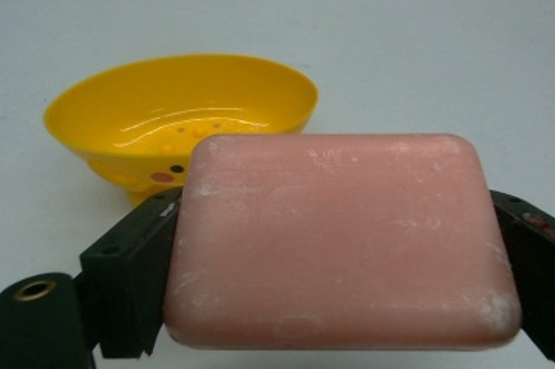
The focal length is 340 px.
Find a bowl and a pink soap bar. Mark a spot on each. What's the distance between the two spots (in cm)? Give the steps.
Bowl: pixel (132, 119), depth ≈ 18.4 cm
Pink soap bar: pixel (340, 252), depth ≈ 7.2 cm
Difference across the image ≈ 11.2 cm
Depth difference = 18.4 - 7.2 = 11.2 cm
Total distance = sqrt(difference across the image^2 + depth difference^2) = sqrt(11.2^2 + 11.2^2) = 15.8 cm
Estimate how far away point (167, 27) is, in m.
0.30
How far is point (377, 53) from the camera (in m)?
0.31
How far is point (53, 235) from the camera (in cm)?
17.2
